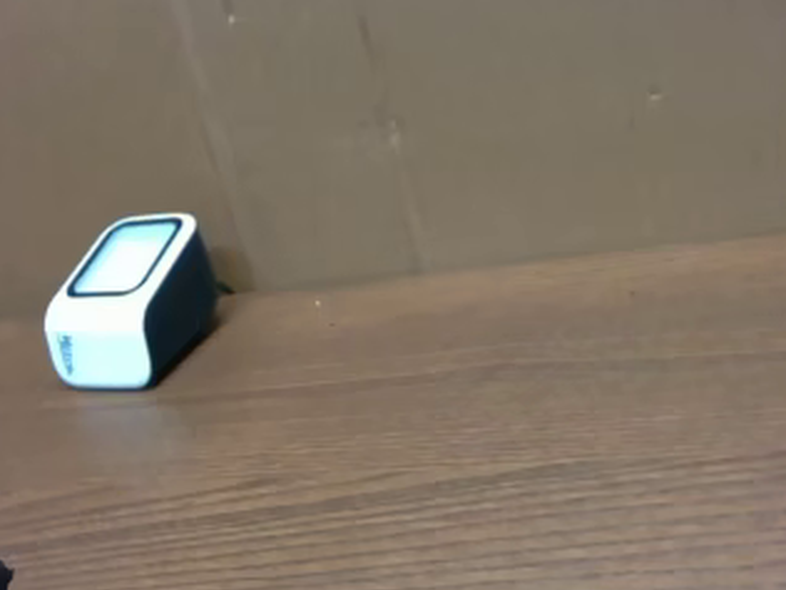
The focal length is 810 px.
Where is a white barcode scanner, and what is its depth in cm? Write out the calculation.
Location: (128, 317)
Opposite edges: (60, 377), (199, 238)
Apparent size = √((199 - 60)² + (377 - 238)²) = 197 px
True size ≈ 14.1 cm
Depth = focal length · true size / apparent size = 810 · 14.1 / 197 = 58.0 cm
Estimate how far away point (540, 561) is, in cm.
34.9
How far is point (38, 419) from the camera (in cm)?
56.3
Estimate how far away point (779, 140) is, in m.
0.565
